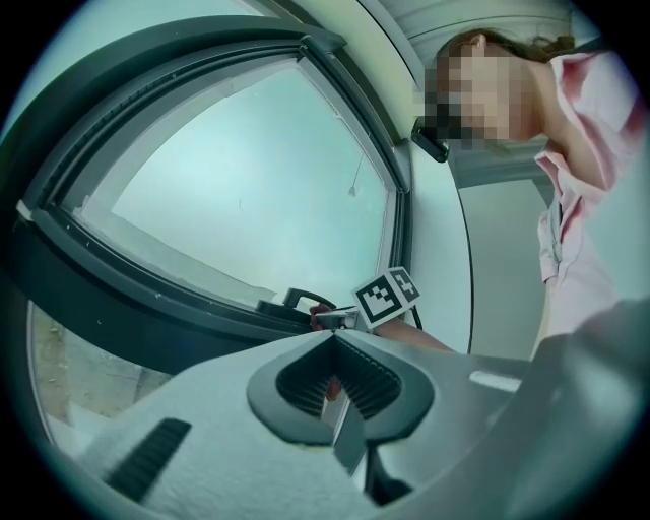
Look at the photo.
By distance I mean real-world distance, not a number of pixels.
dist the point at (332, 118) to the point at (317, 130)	16 cm
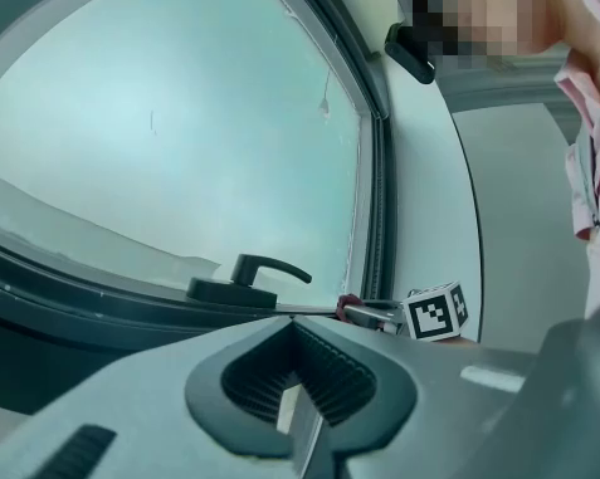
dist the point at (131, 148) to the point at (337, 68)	69 cm
